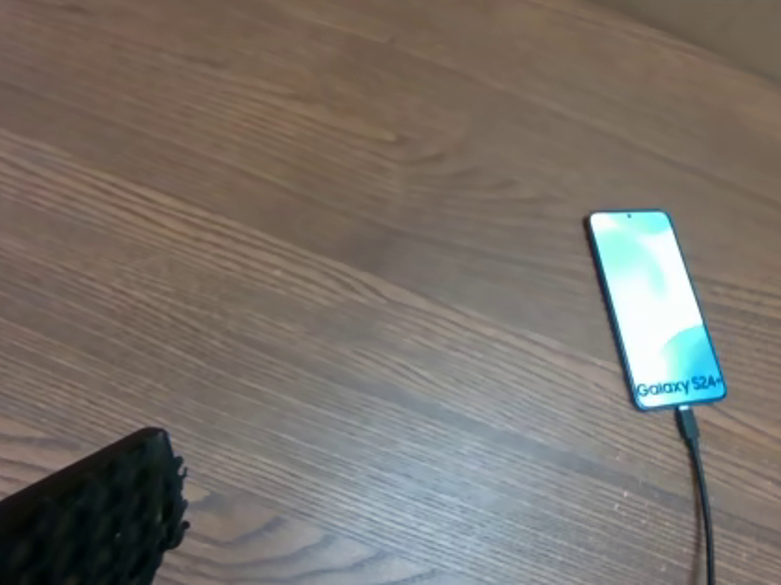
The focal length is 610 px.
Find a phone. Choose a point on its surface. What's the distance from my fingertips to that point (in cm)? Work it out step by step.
Where the fingertips would meet: pixel (465, 465), depth ≈ 9.5 cm
Phone: pixel (657, 310), depth ≈ 45.7 cm
Ahead = object depth - fingertip depth = 45.7 - 9.5 = 36.2 cm
Right of the fingertips ≈ 14.1 cm
Down from the fingertips ≈ 1.1 cm
Straight-line distance = sqrt(ahead^2 + right^2 + down^2) = sqrt(36.2^2 + 14.1^2 + 1.1^2) = 38.9 cm
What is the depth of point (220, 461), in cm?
34.9
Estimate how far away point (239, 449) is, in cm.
35.4
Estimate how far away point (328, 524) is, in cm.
34.8
